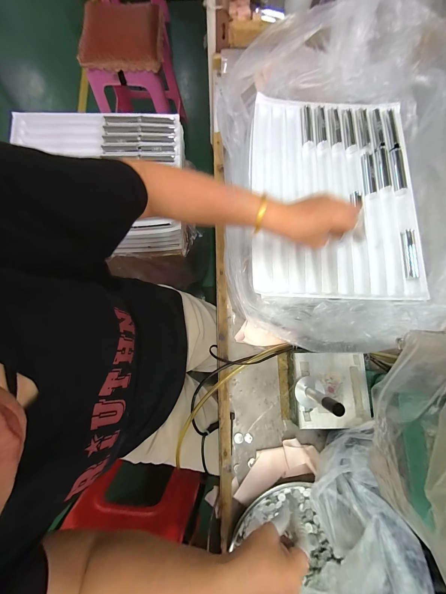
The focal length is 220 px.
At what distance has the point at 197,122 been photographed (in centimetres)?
128.2

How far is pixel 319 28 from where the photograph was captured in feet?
1.488

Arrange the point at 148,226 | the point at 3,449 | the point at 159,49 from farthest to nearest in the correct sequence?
the point at 159,49
the point at 148,226
the point at 3,449

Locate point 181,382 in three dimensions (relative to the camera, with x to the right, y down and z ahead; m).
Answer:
(-0.081, 0.166, 0.425)

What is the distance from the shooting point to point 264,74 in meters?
0.512

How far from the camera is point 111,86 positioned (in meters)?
0.858

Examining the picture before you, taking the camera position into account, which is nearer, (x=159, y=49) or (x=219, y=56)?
(x=219, y=56)

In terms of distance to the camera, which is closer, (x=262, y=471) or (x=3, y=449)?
(x=3, y=449)

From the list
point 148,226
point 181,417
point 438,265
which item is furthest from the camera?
point 148,226

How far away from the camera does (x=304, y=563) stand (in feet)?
0.940

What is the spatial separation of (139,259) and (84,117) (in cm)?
38.7

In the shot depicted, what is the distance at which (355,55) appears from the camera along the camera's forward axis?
1.531 feet

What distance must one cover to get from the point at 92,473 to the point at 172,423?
0.776ft

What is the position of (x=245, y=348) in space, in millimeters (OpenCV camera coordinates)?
(44, 101, 429)

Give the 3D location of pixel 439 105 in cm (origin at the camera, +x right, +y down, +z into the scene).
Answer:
(41.0, -36.3, 41.6)

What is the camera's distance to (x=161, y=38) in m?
0.822

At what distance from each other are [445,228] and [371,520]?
1.590 ft

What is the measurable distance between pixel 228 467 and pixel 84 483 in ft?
0.733

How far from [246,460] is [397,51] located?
0.865m

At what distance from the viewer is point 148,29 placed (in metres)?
0.820

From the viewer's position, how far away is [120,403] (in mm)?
270

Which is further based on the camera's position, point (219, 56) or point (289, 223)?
point (219, 56)

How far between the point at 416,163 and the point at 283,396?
0.552 metres
